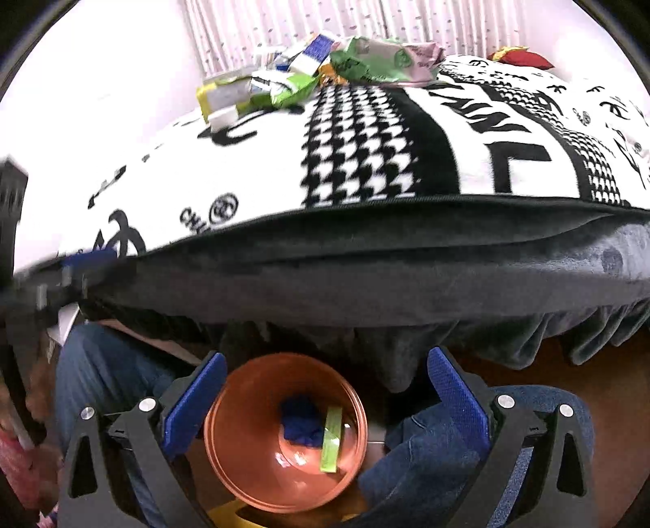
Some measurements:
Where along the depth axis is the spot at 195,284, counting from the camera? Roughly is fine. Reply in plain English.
The camera is 23 cm from the spot at 195,284.

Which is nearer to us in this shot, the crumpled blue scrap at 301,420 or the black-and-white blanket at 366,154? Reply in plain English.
The black-and-white blanket is closer.

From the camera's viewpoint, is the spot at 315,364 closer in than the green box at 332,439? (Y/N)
Y

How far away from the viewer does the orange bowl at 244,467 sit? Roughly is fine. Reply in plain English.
Somewhere near 32 cm.

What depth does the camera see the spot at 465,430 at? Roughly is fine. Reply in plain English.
The spot at 465,430 sits about 7 cm away.

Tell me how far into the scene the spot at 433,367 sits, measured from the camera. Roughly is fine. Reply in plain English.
That's 11 cm.

